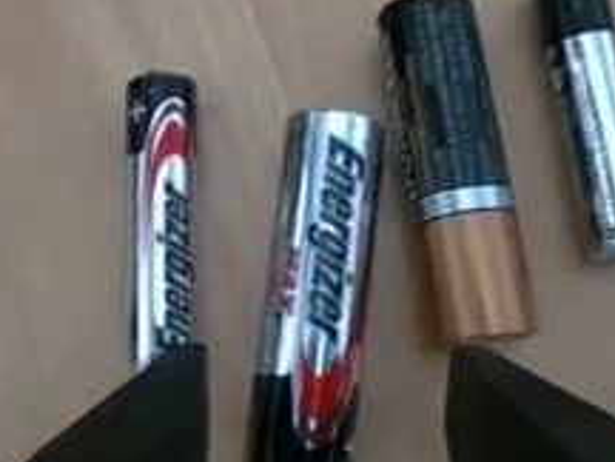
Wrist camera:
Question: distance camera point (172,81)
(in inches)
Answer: It's 5.1 inches away.

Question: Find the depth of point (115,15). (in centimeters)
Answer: It's 13.7 centimeters away.

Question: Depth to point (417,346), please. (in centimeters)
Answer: Roughly 12.9 centimeters from the viewpoint.

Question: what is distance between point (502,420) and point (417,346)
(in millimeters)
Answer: Straight line: 39 millimeters.

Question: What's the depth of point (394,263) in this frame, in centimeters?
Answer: I'd estimate 13.1 centimeters.

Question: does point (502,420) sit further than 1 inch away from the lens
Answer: Yes

